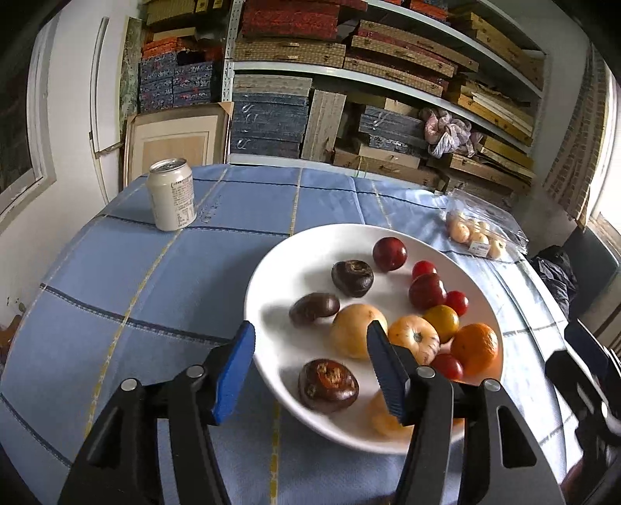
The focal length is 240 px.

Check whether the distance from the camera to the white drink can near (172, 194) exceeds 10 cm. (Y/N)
Y.
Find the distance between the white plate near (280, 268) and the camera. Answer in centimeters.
22.6
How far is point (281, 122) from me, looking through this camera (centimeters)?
104.7
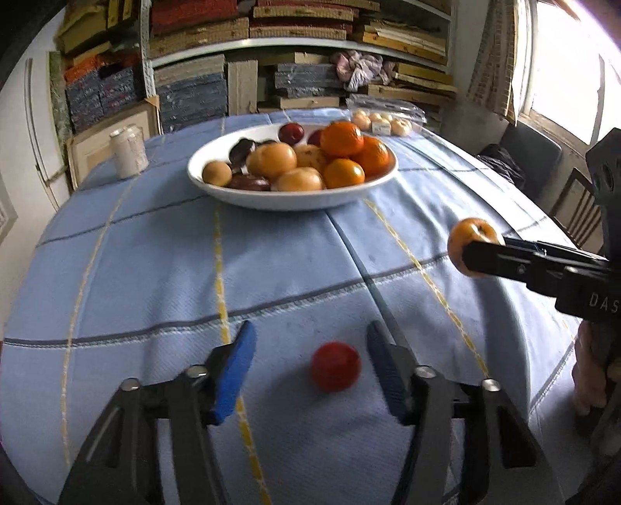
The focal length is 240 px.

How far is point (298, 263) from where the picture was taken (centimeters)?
18.4
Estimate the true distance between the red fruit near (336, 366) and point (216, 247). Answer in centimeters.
14.1
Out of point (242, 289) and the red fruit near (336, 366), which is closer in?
red fruit near (336, 366)
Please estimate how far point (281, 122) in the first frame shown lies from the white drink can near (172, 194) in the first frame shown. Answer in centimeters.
101.3
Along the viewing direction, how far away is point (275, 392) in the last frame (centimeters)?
11.9
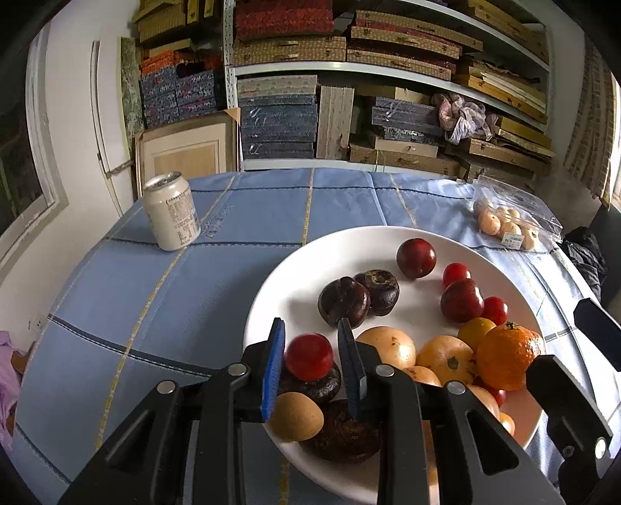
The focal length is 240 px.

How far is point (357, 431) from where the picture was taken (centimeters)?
10.4
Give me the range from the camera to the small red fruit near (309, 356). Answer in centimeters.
12.0
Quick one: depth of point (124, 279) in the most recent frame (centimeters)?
22.7
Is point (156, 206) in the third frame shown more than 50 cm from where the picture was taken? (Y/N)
N.
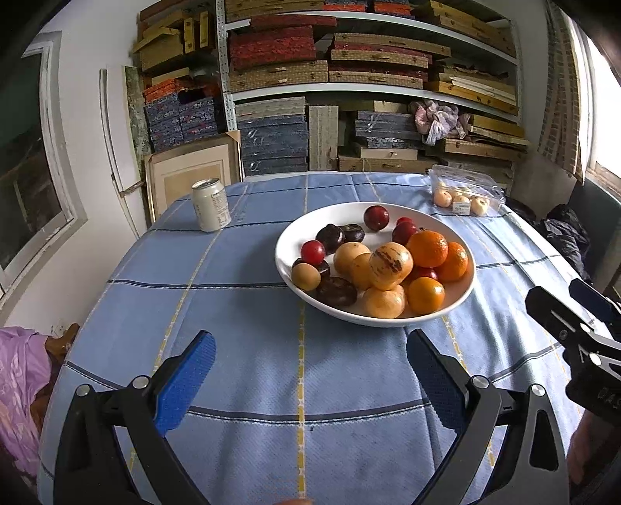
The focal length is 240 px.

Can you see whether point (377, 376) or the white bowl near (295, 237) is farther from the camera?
white bowl near (295, 237)
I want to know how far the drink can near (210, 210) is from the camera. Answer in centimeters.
38.4
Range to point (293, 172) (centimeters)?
131.9
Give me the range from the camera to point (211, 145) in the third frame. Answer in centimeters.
97.6
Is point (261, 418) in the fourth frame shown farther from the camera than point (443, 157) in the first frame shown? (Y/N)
N.
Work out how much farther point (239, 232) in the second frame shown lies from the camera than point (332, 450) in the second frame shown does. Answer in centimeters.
11.1
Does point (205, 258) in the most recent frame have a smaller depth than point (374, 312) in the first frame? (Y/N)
N.
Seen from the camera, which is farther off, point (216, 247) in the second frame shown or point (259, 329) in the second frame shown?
point (216, 247) in the second frame shown
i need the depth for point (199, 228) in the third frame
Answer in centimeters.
29.4
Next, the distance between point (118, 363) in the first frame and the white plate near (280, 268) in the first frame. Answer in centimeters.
18.1
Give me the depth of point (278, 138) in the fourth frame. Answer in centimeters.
119.3
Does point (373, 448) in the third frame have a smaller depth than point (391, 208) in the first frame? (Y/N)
Y.
